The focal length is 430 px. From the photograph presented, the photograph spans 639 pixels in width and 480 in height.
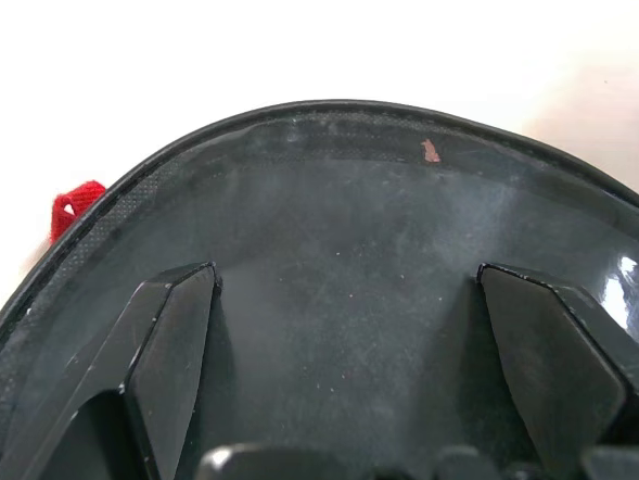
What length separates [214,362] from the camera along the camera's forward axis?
95 mm

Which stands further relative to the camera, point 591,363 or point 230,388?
point 230,388

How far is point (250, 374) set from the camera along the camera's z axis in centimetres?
9.4

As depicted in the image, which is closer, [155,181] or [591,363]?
[591,363]

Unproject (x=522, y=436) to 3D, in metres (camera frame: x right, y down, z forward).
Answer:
(0.043, 0.042, 0.090)

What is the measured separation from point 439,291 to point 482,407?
0.091 feet

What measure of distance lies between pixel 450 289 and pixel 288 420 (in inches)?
1.96

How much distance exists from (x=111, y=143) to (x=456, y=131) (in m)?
0.111

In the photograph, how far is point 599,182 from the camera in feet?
0.397

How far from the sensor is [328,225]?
11.5 centimetres

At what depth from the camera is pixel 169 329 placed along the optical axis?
72mm

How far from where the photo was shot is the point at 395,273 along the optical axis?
108 mm

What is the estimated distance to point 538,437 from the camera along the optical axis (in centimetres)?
7.9

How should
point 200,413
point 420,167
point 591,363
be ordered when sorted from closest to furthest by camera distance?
point 591,363 < point 200,413 < point 420,167

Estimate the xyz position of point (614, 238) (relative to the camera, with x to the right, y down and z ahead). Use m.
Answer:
(0.079, 0.000, 0.115)

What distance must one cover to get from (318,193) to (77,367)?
0.245ft

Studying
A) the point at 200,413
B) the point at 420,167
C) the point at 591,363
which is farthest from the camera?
the point at 420,167

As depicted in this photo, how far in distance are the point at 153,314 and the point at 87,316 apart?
0.119 ft

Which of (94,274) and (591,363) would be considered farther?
(94,274)

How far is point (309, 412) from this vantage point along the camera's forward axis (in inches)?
3.58

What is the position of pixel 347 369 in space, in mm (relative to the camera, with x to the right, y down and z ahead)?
(6, 29, 95)

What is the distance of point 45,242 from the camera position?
0.123m

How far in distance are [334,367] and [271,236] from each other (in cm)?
3.7
